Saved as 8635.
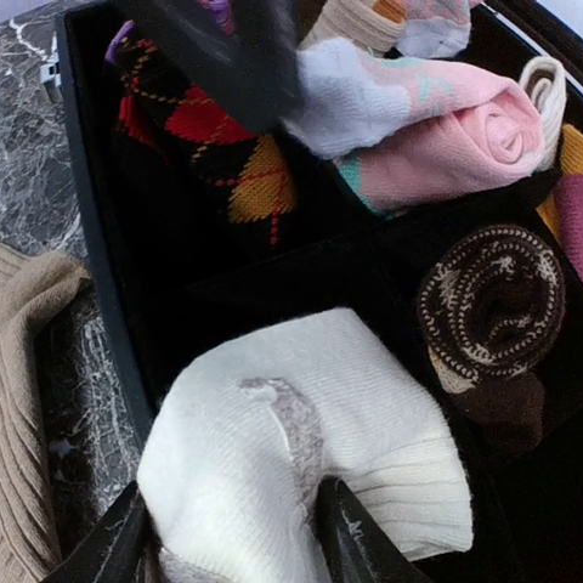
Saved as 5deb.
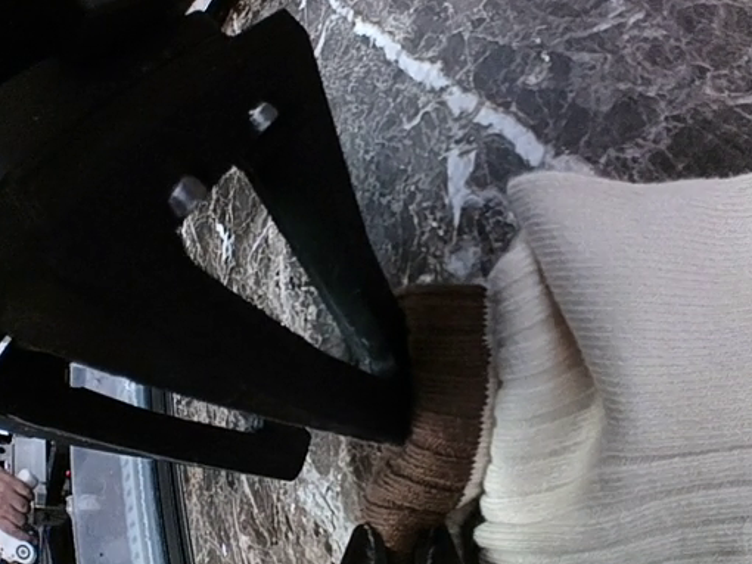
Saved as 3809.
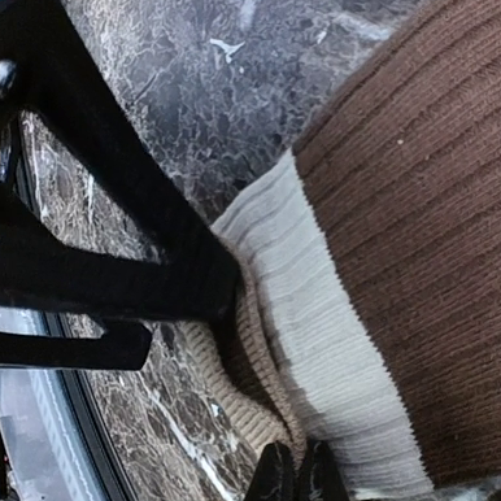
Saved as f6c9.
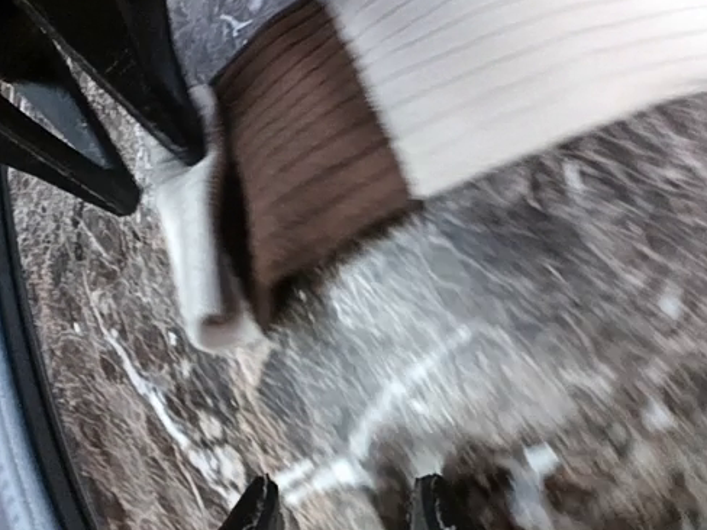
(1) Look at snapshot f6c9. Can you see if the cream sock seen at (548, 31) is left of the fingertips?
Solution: No
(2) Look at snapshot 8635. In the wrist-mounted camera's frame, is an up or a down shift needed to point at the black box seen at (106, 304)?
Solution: Up
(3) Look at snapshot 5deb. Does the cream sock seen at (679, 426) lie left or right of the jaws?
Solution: Right
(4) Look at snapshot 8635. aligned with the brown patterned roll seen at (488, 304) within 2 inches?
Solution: No
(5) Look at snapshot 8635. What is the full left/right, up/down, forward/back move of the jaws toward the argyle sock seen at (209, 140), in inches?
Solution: Left by 0 inches; up by 3 inches; forward by 3 inches
